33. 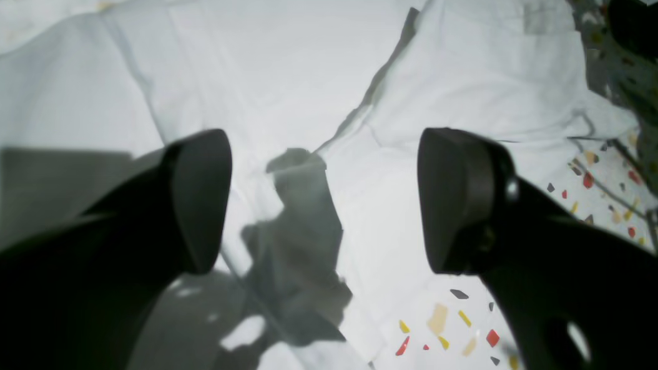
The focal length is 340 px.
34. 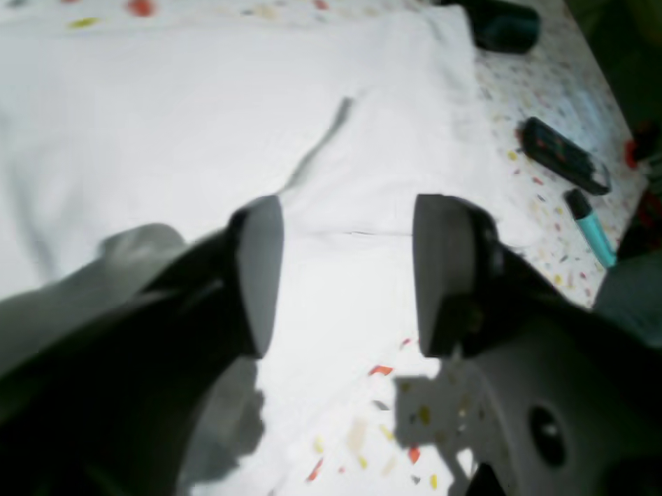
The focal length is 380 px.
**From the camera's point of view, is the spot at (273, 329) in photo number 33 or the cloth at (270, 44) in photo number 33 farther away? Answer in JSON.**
{"value": "cloth at (270, 44) in photo number 33"}

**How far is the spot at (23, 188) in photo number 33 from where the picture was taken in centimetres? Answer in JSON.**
{"value_cm": 15.3}

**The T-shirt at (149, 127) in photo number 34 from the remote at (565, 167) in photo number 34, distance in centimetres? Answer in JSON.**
{"value_cm": 43.1}

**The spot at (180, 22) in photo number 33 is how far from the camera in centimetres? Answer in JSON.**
{"value_cm": 19.0}

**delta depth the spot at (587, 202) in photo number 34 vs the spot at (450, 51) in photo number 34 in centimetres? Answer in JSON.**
{"value_cm": 12.7}

